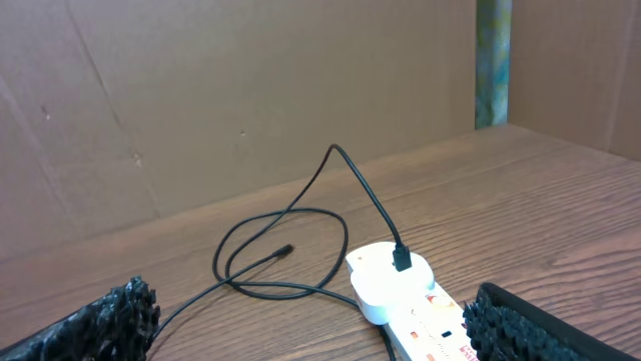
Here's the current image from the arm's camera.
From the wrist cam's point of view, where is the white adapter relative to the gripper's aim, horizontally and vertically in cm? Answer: right 7.2 centimetres / down 13.5 centimetres
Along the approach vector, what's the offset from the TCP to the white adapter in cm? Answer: 13.0 centimetres
